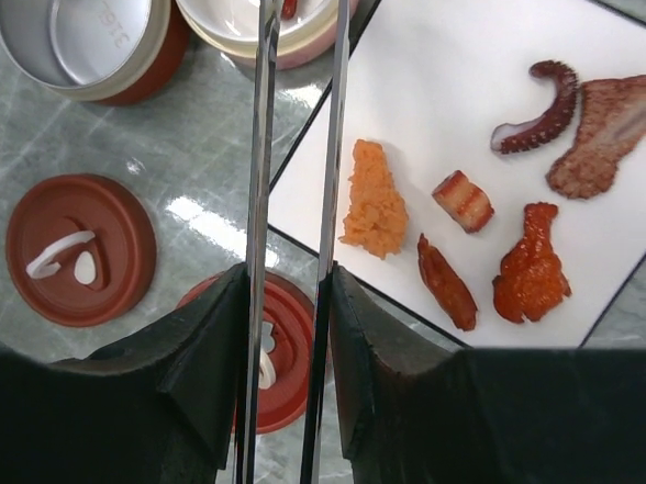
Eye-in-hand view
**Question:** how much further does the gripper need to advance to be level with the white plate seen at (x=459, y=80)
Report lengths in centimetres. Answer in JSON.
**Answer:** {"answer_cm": 15.6}

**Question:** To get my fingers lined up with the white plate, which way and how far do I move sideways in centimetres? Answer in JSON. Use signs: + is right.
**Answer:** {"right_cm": 10.1}

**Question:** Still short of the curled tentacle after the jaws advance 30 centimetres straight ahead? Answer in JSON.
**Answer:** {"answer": false}

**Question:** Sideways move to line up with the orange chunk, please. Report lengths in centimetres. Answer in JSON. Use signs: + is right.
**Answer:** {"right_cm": 4.6}

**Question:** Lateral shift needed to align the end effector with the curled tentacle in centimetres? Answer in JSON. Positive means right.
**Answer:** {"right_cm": 15.5}

